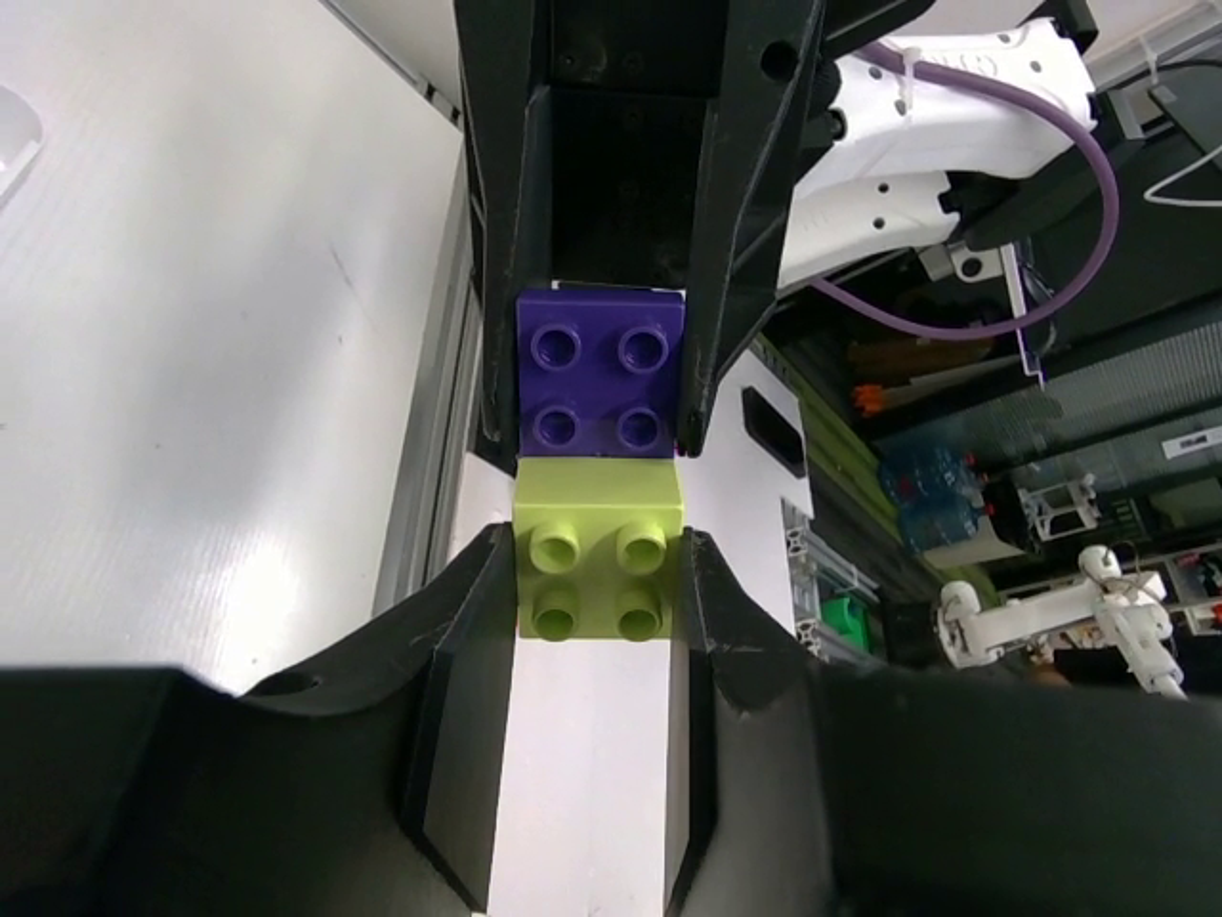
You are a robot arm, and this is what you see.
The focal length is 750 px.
**Question:** How much is the width of the purple lego at column 600, row 354 (inches)?
**Answer:** Somewhere near 1.2 in.

**Question:** What's the range from the camera to the purple lego at column 600, row 354 (inches)?
**Answer:** 5.7 in from the camera.

**Question:** Let me know the depth of the lime green lego at column 596, row 520. In inches, please.
**Answer:** 5.5 in from the camera.

**Question:** Checking: how far is the purple lego at column 600, row 354 from the lime green lego at column 596, row 520 (inches)?
**Answer:** My estimate is 1.3 in.

